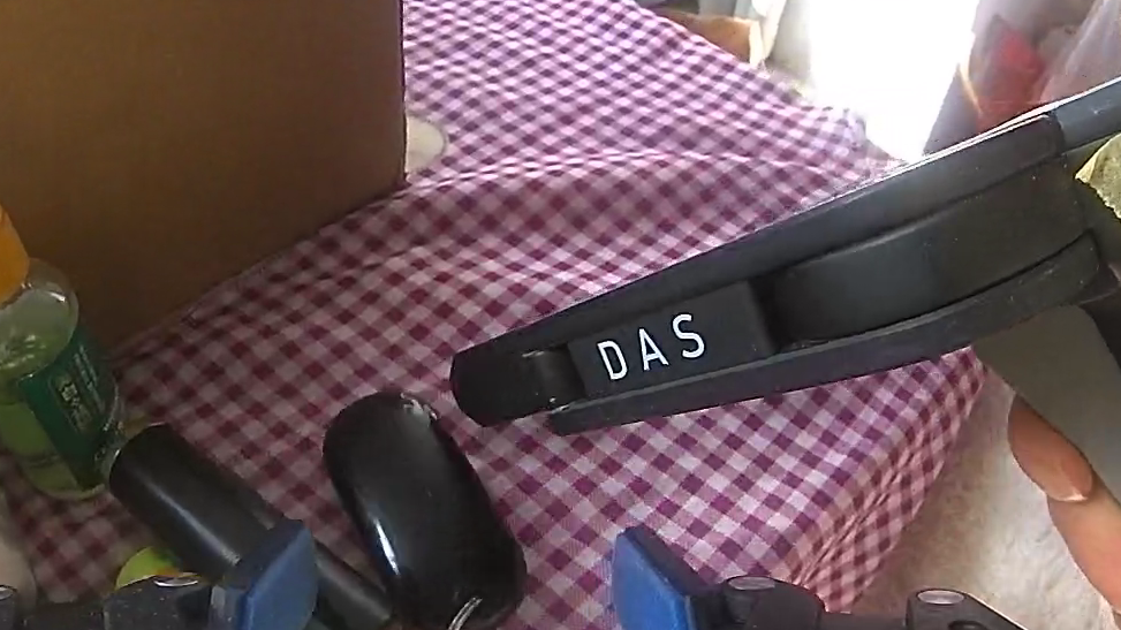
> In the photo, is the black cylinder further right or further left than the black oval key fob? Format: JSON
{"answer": "left"}
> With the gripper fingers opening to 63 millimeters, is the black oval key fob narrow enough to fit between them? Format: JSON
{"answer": true}
